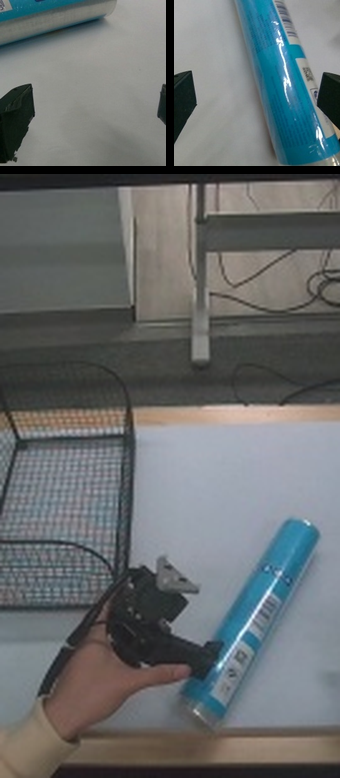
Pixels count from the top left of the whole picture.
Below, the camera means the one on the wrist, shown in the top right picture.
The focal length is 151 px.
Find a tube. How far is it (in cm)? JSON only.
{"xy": [283, 86], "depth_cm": 13.9}
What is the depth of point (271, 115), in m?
0.144
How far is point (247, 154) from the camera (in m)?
0.172
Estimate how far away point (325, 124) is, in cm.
12.8
